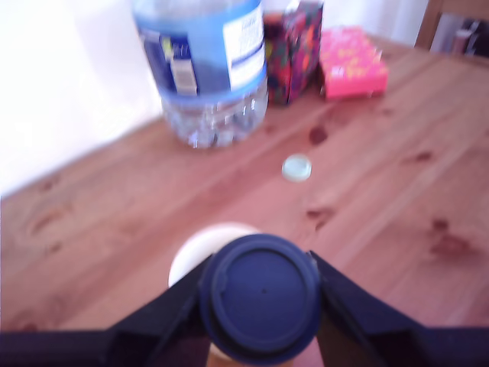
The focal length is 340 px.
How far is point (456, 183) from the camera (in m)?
0.396
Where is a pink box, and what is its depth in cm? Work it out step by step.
Pixel: (354, 69)
Edge pixels: (320, 64), (380, 58)
Apparent size = √((380 − 320)² + (64 − 58)²) = 60 px
True size ≈ 9.1 cm
Depth = focal length × true size / apparent size = 340 × 9.1 / 60 = 51.6 cm
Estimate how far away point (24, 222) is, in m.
0.426
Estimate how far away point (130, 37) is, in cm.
47.1
